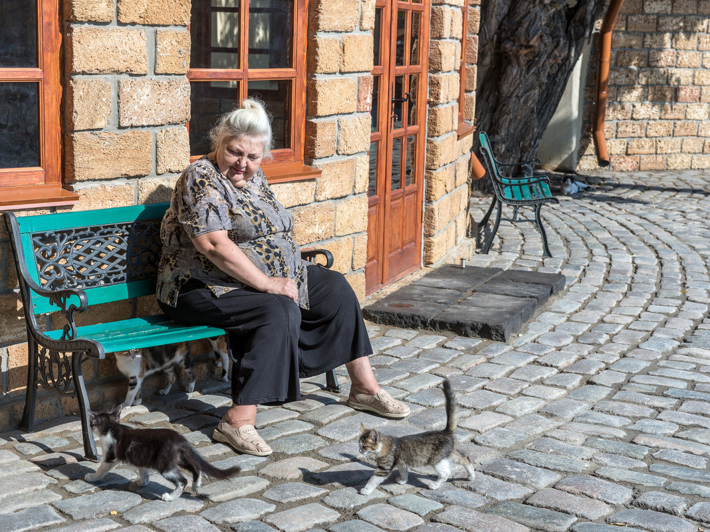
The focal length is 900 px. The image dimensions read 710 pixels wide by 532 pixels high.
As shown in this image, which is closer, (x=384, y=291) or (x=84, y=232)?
(x=84, y=232)

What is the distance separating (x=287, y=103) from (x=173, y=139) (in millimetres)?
984

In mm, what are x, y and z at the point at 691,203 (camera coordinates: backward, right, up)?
(-11629, 4338, 805)

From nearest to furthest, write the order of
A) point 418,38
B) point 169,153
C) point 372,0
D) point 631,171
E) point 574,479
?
1. point 574,479
2. point 169,153
3. point 372,0
4. point 418,38
5. point 631,171

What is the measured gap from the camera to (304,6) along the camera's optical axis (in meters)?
5.22

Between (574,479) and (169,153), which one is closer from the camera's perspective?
(574,479)

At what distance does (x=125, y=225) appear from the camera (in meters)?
4.34

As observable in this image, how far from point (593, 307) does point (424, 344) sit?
1643mm

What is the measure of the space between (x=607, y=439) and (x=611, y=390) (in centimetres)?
76

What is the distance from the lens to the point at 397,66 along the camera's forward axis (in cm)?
682

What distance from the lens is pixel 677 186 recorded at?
515 inches

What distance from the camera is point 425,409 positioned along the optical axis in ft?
14.9

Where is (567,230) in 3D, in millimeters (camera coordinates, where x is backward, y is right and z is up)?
(-9690, 2282, 379)

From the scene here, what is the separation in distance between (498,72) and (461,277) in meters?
5.40

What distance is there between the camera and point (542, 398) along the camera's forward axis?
475 cm

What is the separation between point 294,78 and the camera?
523 cm

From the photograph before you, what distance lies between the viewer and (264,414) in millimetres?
4420

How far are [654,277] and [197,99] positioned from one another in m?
4.50

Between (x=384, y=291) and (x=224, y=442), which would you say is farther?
(x=384, y=291)

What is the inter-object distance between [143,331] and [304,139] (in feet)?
5.96

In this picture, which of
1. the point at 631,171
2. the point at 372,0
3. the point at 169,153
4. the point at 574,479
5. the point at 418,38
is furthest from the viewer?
the point at 631,171

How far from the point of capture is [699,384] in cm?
502

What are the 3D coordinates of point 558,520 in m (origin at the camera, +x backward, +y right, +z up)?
(-3.35, 0.75, -0.95)
